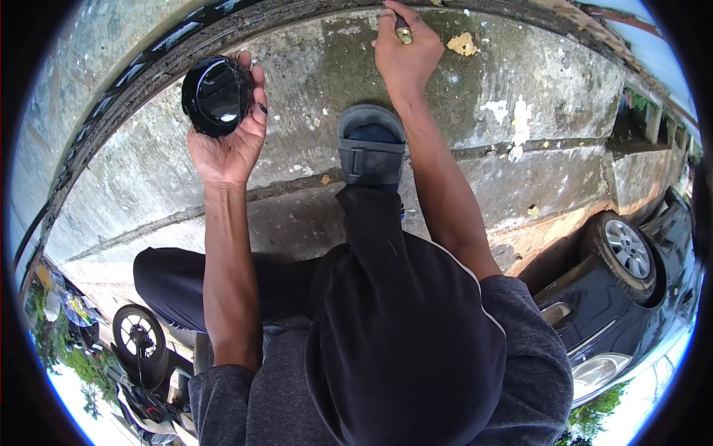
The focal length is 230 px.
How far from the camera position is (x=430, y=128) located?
0.250 m

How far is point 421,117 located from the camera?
0.241m

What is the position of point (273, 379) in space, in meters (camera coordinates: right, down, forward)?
(-0.094, 0.178, 0.187)

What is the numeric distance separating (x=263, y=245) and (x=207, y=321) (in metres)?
0.356

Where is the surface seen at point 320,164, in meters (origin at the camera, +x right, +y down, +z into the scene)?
(-0.076, -0.095, 0.423)

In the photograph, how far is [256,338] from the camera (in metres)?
0.258

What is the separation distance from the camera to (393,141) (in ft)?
1.190

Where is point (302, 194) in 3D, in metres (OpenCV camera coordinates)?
(-0.121, -0.044, 0.469)

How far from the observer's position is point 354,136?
0.352 m

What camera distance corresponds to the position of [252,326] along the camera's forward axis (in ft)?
0.835

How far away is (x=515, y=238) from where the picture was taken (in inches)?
27.35

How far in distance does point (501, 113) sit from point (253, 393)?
0.594 meters

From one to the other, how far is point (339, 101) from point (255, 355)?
402mm

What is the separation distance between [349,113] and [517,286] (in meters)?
0.334

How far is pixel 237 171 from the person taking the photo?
23.1 cm

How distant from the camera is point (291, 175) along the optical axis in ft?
1.408
